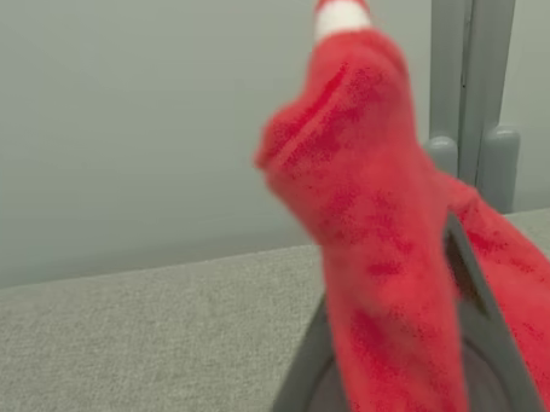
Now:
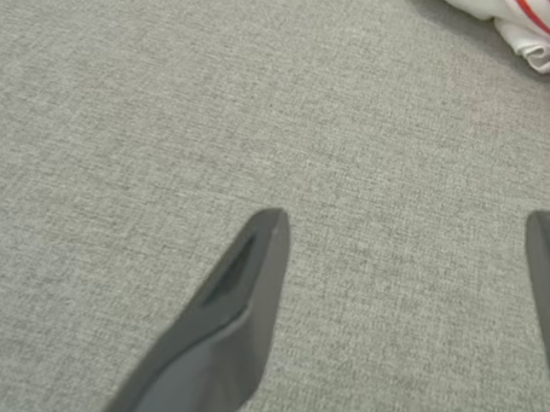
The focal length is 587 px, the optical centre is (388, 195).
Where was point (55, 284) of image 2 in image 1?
out of view
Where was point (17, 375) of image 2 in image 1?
out of view
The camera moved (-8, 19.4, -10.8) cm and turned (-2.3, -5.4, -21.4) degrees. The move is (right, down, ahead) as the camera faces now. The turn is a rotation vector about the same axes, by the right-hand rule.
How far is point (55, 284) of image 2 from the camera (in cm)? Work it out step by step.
Same point in image 1: out of view, so can't triangulate
Estimated depth: about 15.8 cm
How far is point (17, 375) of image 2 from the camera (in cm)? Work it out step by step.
Same point in image 1: out of view, so can't triangulate
Estimated depth: about 14.3 cm
